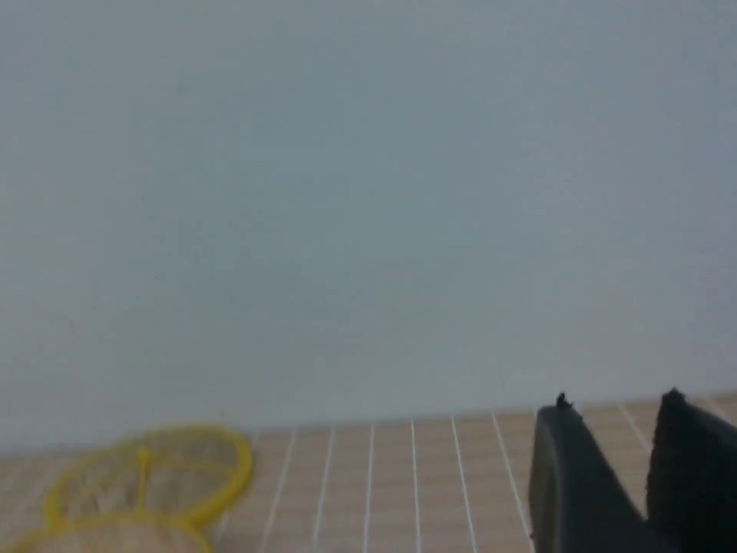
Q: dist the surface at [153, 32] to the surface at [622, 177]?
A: In the real scene, the surface at [153, 32] and the surface at [622, 177] are separated by 0.368 m, point to point.
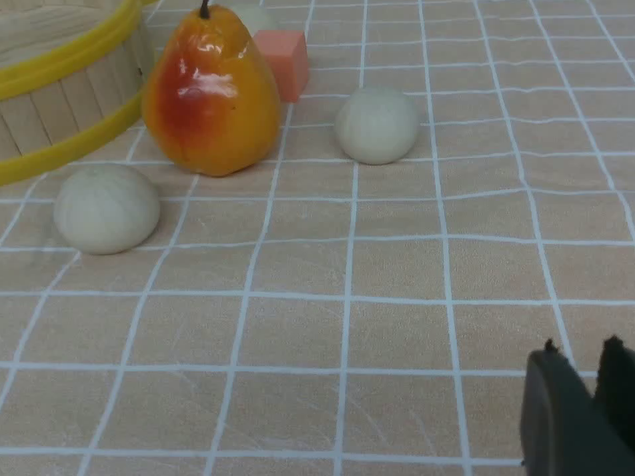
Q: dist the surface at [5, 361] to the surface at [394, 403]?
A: In the real scene, the surface at [5, 361] and the surface at [394, 403] are separated by 0.175 m, point to point.
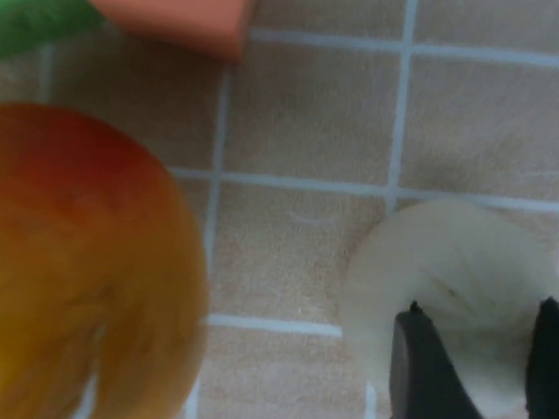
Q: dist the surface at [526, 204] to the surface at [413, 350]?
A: In the real scene, the surface at [526, 204] and the surface at [413, 350] are separated by 0.092 m, point to point.
